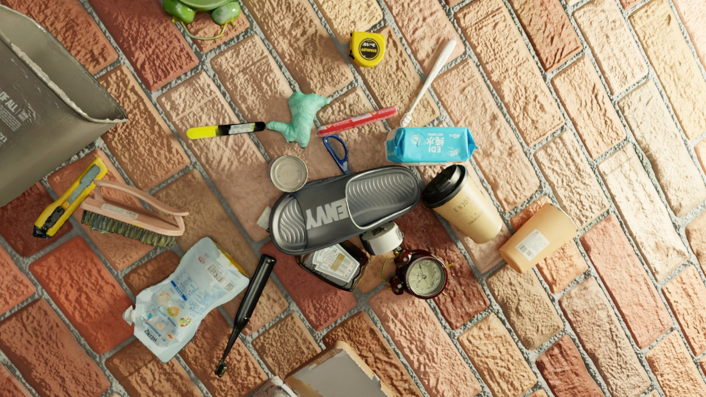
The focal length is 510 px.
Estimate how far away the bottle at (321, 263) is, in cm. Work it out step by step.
Opposite edges: (257, 221), (363, 274)
True size across the line of sight ≈ 19.5 cm
Size in pixels = √((363 − 257)² + (274 − 221)²) = 119 px
Depth = focal length × true size ÷ size in pixels = 510 × 19.5 ÷ 119 = 83.6 cm
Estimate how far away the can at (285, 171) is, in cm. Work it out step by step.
Opposite edges: (268, 173), (307, 173)
True size across the line of sight ≈ 6.1 cm
Size in pixels = 307 − 268 = 39 px
Depth = focal length × true size ÷ size in pixels = 510 × 6.1 ÷ 39 = 79.8 cm
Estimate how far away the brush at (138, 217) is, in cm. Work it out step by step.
Opposite edges: (82, 202), (185, 229)
True size across the line of sight ≈ 16.1 cm
Size in pixels = √((185 − 82)² + (229 − 202)²) = 106 px
Depth = focal length × true size ÷ size in pixels = 510 × 16.1 ÷ 106 = 77.5 cm
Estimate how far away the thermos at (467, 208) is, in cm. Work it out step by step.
Opposite edges: (437, 174), (488, 241)
True size across the line of sight ≈ 14.4 cm
Size in pixels = √((488 − 437)² + (241 − 174)²) = 84 px
Depth = focal length × true size ÷ size in pixels = 510 × 14.4 ÷ 84 = 87.4 cm
